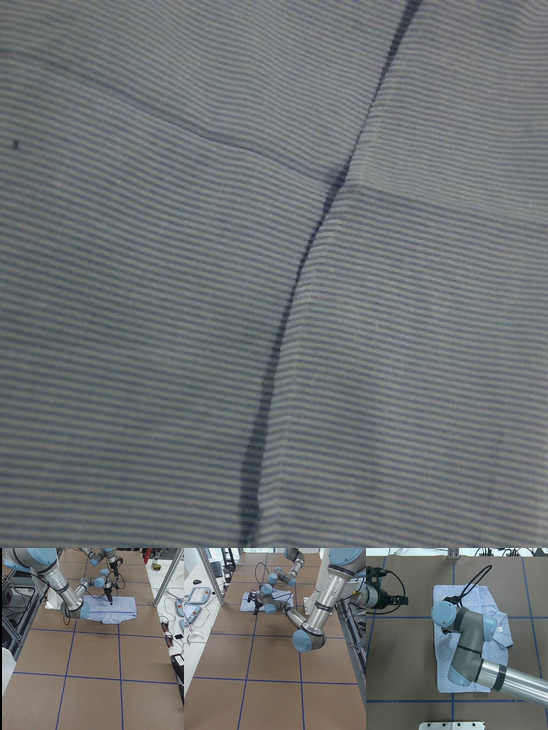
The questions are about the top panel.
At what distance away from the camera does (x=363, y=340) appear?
0.190m

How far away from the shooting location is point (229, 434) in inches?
6.71

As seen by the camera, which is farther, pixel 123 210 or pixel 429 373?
pixel 429 373

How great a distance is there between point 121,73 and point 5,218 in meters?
0.061

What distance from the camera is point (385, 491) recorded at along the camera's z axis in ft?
0.595

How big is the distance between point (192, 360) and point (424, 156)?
12.1 centimetres

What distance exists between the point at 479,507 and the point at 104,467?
5.02 inches

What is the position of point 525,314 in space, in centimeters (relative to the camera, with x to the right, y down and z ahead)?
(9.4, 1.5, 20.0)

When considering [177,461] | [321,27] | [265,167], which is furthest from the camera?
[321,27]

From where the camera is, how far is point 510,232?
208mm

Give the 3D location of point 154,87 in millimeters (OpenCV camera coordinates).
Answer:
(-41, -64, 178)

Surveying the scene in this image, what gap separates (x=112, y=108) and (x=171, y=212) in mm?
39

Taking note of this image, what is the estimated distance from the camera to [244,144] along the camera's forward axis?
18.7cm

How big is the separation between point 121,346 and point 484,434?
5.14 inches

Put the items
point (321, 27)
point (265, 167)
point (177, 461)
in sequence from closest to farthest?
point (177, 461) → point (265, 167) → point (321, 27)

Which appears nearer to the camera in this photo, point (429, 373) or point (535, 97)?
point (429, 373)

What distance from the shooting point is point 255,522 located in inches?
6.61

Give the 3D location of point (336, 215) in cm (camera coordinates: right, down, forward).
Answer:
(2.3, -2.1, 19.3)

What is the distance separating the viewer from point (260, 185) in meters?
0.186

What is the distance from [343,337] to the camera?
0.188 meters

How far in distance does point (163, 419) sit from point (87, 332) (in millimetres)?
36

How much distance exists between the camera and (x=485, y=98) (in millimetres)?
221

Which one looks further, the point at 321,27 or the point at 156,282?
the point at 321,27
